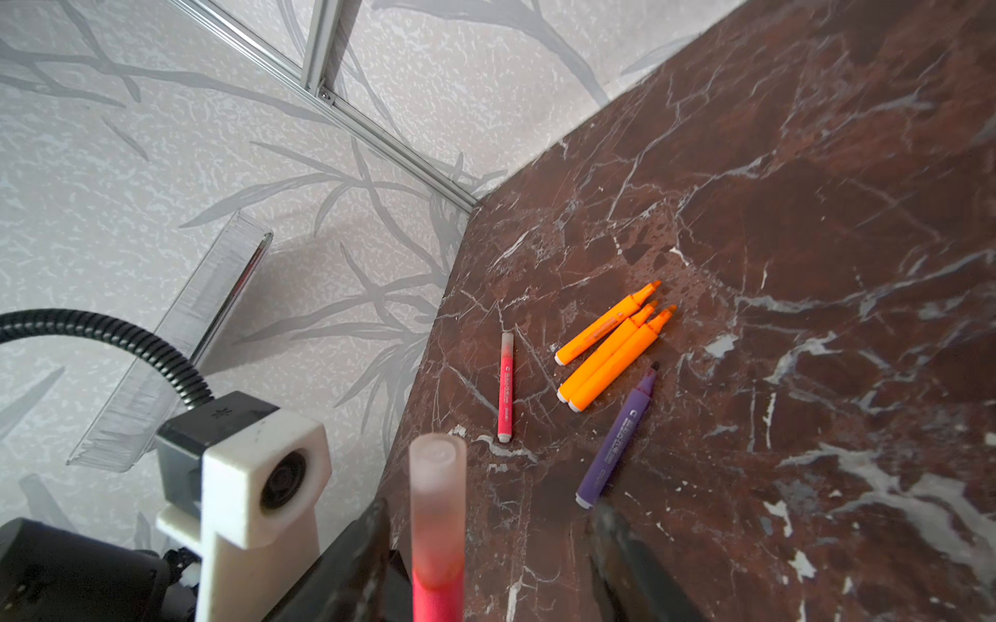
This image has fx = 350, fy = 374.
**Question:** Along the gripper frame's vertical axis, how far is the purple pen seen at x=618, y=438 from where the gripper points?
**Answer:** Down: 12.0 centimeters.

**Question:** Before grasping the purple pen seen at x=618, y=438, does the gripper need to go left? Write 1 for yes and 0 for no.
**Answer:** 0

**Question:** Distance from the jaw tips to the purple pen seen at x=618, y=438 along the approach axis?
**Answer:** About 14.3 centimeters.

